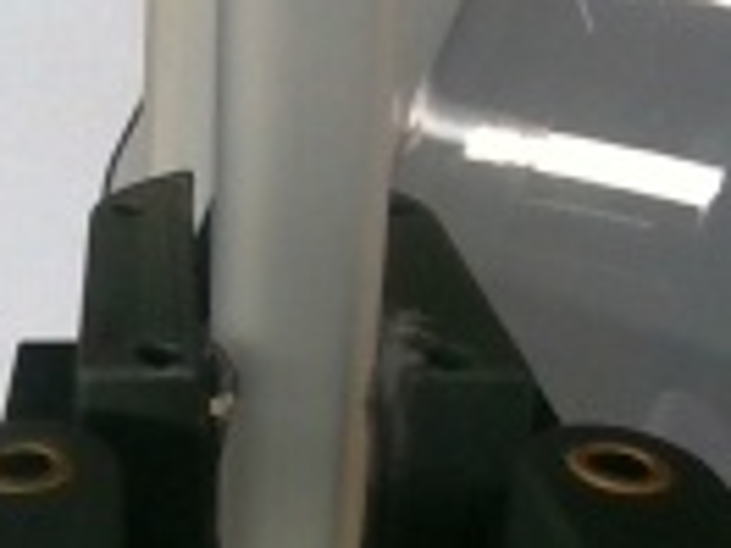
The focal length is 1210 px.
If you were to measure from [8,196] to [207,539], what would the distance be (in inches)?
11.23

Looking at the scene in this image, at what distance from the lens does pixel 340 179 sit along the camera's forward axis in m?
0.076

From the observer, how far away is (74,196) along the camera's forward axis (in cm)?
33.8

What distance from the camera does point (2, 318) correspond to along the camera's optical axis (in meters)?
0.332

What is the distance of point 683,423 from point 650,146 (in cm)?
6.3

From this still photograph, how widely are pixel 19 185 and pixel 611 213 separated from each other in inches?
6.60

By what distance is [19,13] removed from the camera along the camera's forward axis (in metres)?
0.369

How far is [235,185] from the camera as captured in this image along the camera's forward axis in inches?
3.01

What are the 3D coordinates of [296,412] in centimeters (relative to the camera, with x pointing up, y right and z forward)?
(-0.9, -0.5, 8.1)

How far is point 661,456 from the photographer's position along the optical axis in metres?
0.078

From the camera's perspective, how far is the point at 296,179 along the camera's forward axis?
7.6 centimetres

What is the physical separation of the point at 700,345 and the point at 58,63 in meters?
0.199

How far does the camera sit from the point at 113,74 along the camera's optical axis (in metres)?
0.347

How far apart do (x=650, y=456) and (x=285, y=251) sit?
2.5cm

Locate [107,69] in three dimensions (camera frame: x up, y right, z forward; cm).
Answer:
(6.1, -7.7, 34.9)

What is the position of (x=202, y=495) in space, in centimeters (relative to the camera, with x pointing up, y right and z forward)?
(-1.4, -1.1, 7.9)

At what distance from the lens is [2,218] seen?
344 millimetres
